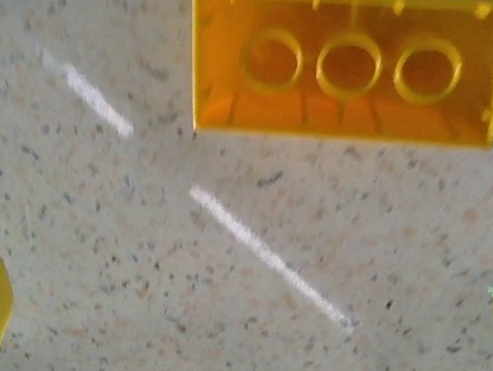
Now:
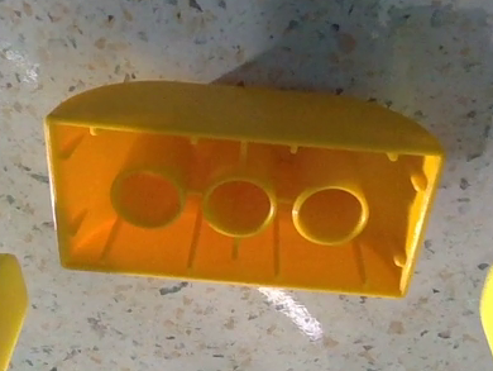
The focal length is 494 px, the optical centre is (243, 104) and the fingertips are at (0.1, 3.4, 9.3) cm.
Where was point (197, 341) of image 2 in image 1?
[288, 233]
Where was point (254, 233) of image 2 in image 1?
[361, 92]
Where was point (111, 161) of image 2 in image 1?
[242, 29]
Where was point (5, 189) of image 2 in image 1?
[127, 87]
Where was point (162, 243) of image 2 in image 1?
[278, 109]
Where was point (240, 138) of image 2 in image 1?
out of view
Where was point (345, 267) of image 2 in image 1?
[437, 127]
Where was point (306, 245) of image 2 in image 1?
[403, 108]
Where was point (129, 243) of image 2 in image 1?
[248, 113]
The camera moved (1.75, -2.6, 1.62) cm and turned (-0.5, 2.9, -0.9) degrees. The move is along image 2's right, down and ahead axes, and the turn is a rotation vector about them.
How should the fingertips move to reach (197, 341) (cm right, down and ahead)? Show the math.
Match in image 1: (288, 233)
Lens distortion: small
Without the rotation = (288, 233) rotated by (0.5, -2.9, 0.9) degrees = (261, 228)
Shift in y = 228 - 341 = -113 px
Pixels from centre = 228 - 104 = 124 px
Depth = (focal length · move down - pixels from centre · move ahead) / shift = (494 · (-2.6) - 124 · 1.62) / (-113) = (-1284.4 - 200.88) / (-113) = -1485.28 / (-113) = 13.1 cm
Right of the camera = (x - centre x) · depth / focal length = (197 - 243) · 13.1 / 494 = -1.2 cm
Down from the camera = (y - centre y) · depth / focal length = (341 - 104) · 13.1 / 494 = 6.3 cm
Offset = (right, down, depth) - fingertips = (-1.2, 6.3, 13.1) - (0.1, 3.4, 9.3) = (-1.3, 2.9, 3.8) cm
Would closing now pinch that exact spot? no
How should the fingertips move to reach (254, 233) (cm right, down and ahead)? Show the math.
Match in image 1: (361, 92)
Lens distortion: small
Without the rotation = (361, 92) rotated by (0.5, -2.9, 0.9) degrees = (335, 89)
Shift in y = 89 - 233 = -144 px
Pixels from centre = 89 - 104 = -15 px
Depth = (focal length · move down - pixels from centre · move ahead) / shift = (494 · (-2.6) - (-15) · 1.62) / (-144) = (-1284.4 - (-24.3)) / (-144) = -1260.1 / (-144) = 8.8 cm
Right of the camera = (x - centre x) · depth / focal length = (254 - 243) · 8.8 / 494 = 0.2 cm
Down from the camera = (y - centre y) · depth / focal length = (233 - 104) · 8.8 / 494 = 2.3 cm
Offset = (right, down, depth) - fingertips = (0.2, 2.3, 8.8) - (0.1, 3.4, 9.3) = (0.1, -1.1, -0.5) cm
Would closing now pinch that exact spot? maybe
